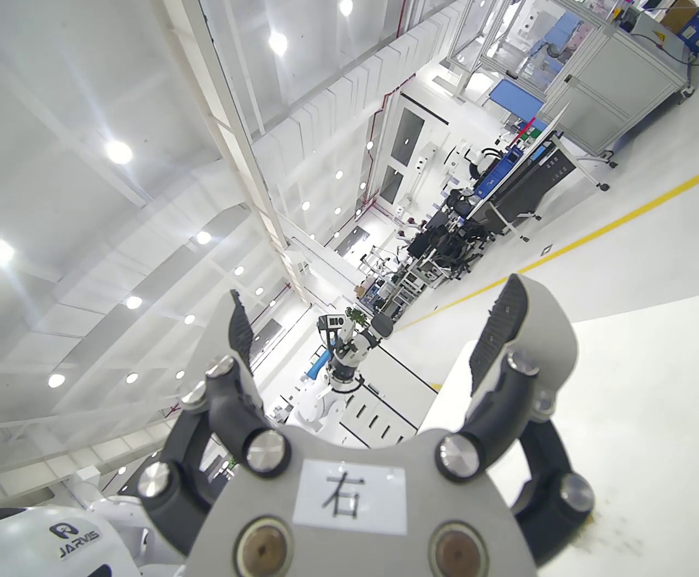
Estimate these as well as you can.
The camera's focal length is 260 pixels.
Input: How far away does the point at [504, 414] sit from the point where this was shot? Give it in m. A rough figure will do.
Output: 0.08 meters
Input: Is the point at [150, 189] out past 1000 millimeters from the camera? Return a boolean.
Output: True
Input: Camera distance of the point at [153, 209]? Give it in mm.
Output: 3020 millimeters
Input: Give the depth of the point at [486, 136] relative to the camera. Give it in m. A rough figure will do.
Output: 5.41 meters
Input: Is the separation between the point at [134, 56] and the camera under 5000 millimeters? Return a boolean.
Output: True
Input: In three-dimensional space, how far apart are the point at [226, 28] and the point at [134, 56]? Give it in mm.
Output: 969 millimeters
